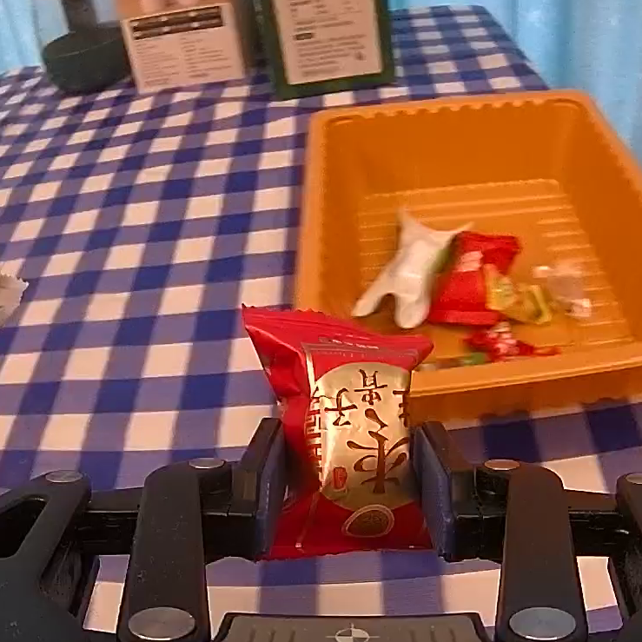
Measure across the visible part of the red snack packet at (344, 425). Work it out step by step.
Real size ≈ 5.0 cm
Edge pixels: (336, 319), (354, 550)
Size in the image = √((354 - 336)² + (550 - 319)²) = 232 px
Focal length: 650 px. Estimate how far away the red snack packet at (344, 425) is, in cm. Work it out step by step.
Distance = focal length · real size / size in the image = 650 · 5.0 / 232 = 14.0 cm
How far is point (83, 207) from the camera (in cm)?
53.4
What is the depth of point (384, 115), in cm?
46.8
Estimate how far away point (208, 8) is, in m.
0.652
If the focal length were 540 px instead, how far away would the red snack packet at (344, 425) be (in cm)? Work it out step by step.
Distance = focal length · real size / size in the image = 540 · 5.0 / 232 = 11.6 cm
